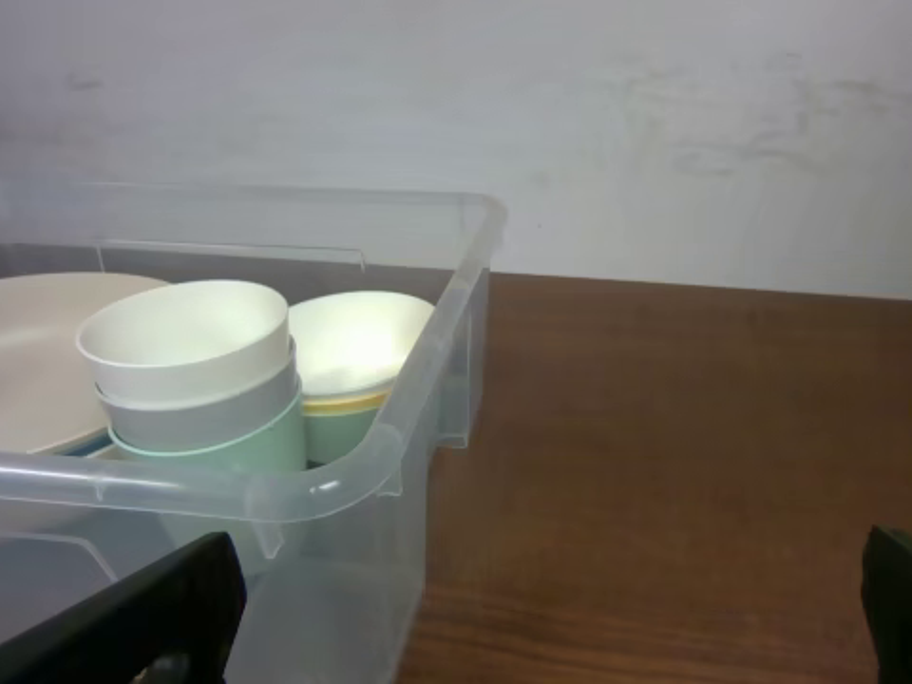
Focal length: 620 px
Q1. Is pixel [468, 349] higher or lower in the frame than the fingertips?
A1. higher

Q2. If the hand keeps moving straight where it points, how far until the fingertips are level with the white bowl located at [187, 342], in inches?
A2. 6.6 inches

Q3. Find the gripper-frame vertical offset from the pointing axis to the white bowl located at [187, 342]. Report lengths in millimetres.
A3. 40 millimetres down

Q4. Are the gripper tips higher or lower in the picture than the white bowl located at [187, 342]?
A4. lower

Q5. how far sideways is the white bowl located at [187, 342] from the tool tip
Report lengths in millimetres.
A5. 152 millimetres left

